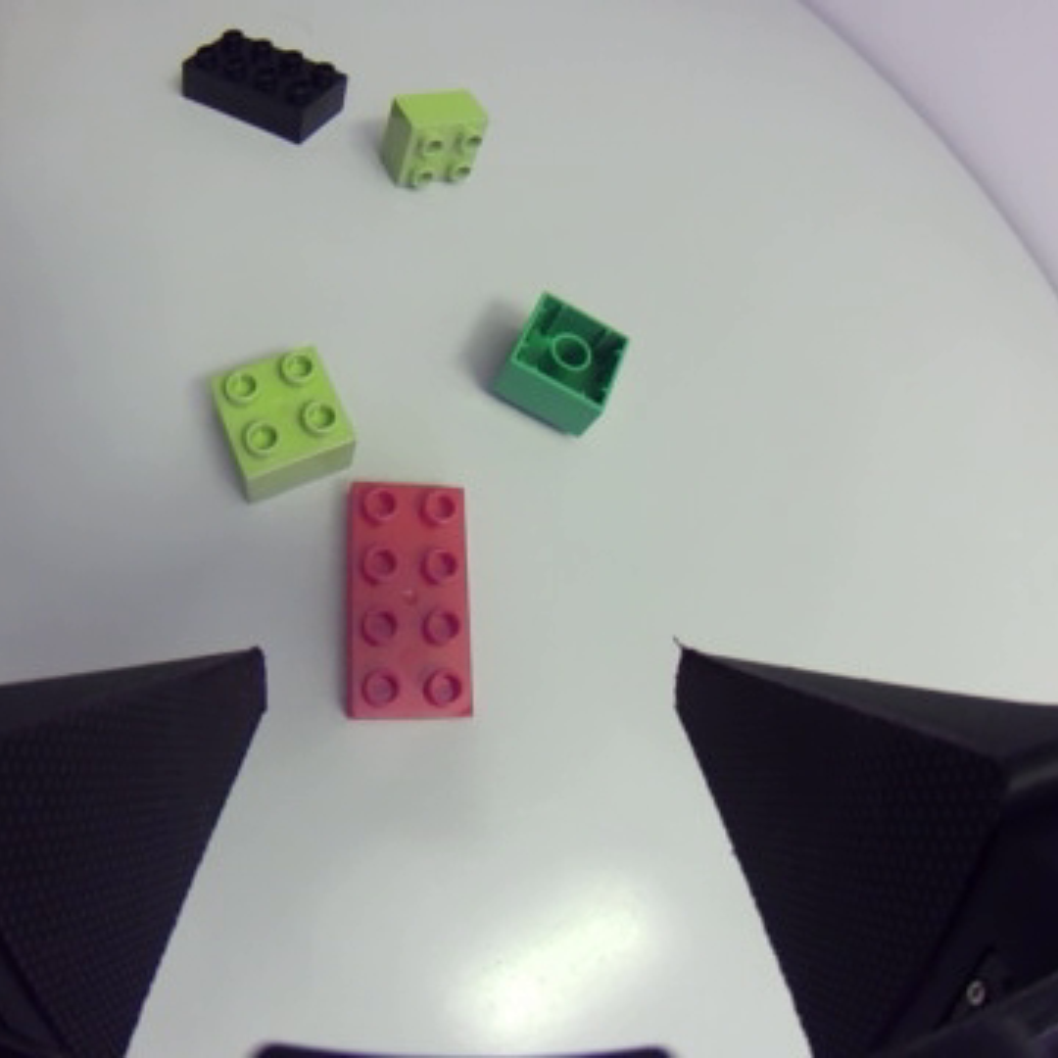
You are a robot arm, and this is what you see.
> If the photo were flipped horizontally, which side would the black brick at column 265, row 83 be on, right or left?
right
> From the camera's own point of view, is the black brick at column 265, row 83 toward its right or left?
left
